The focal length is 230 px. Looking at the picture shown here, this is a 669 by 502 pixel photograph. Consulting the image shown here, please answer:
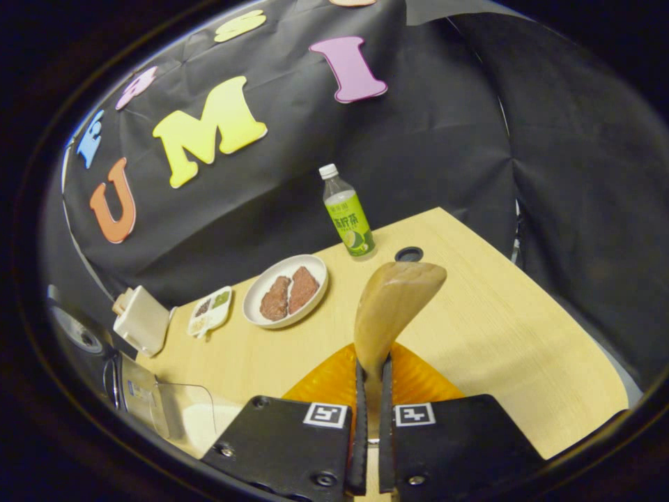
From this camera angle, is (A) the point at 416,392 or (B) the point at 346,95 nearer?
(A) the point at 416,392

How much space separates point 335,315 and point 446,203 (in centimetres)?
55.1

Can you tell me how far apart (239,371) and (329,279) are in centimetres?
27.2

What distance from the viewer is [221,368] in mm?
335

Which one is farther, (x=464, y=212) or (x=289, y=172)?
(x=464, y=212)

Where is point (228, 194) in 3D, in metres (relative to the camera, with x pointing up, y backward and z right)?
(0.185, -0.589, -0.320)

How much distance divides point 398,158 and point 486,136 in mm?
336

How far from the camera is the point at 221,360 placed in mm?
355

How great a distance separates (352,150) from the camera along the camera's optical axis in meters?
0.571

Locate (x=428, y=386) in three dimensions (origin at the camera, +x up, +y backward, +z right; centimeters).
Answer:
(-7.1, -7.7, 4.0)

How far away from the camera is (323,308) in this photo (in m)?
0.376

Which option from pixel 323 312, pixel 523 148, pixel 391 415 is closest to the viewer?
pixel 391 415

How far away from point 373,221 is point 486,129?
0.535 m

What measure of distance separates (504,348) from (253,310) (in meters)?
0.440

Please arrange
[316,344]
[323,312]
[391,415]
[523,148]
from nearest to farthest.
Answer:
[391,415] → [316,344] → [323,312] → [523,148]

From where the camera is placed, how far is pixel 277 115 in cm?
50.3

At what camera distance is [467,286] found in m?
0.282

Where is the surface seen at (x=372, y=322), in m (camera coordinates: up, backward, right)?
(-0.035, -0.091, 0.016)

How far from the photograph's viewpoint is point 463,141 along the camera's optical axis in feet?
1.768

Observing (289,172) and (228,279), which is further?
(228,279)

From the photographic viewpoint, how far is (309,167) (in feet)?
1.922

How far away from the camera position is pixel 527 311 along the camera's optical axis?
196 millimetres

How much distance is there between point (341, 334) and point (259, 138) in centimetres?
58.9
